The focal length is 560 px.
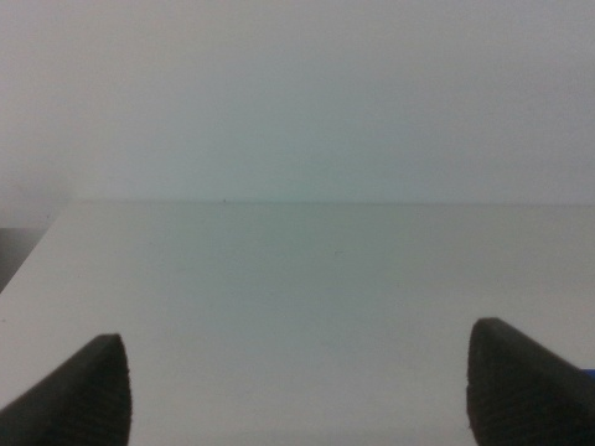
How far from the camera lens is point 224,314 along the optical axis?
45.6 cm

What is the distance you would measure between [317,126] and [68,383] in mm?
554

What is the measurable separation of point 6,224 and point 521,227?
59.6cm

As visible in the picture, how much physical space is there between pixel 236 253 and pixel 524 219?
336mm

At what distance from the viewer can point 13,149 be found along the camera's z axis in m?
0.626

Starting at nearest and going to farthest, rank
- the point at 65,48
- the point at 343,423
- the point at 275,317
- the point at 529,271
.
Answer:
1. the point at 343,423
2. the point at 275,317
3. the point at 529,271
4. the point at 65,48

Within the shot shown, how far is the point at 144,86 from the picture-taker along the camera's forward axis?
23.67 inches

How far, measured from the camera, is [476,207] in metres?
0.680

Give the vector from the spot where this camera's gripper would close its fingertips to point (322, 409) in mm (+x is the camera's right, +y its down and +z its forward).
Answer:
(15, 88, 241)

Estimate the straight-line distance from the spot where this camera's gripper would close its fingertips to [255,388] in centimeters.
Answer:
27.2

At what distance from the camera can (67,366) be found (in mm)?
100

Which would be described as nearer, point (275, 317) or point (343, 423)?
point (343, 423)

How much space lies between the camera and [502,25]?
1.932 feet

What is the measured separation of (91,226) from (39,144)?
0.113 metres

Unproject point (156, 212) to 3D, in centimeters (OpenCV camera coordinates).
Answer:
(-16.2, -1.2, 64.2)

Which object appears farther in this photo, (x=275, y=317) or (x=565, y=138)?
(x=565, y=138)

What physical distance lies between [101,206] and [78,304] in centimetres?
22.1

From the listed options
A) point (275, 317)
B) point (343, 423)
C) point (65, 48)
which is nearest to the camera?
point (343, 423)

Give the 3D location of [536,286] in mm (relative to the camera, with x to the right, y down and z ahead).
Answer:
(214, 57, 510)

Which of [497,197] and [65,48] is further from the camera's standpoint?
[497,197]

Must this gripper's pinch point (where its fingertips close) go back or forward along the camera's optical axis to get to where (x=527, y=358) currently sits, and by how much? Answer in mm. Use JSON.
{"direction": "back", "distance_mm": 22}

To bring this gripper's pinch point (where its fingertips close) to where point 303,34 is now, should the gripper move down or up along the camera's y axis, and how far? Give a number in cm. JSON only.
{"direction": "up", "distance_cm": 22.8}

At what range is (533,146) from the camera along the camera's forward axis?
0.646 meters

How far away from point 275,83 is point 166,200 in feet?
0.618

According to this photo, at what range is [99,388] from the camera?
101 mm

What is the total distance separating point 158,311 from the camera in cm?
45.8

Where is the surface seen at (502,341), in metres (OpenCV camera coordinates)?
(0.038, 0.022, 0.105)
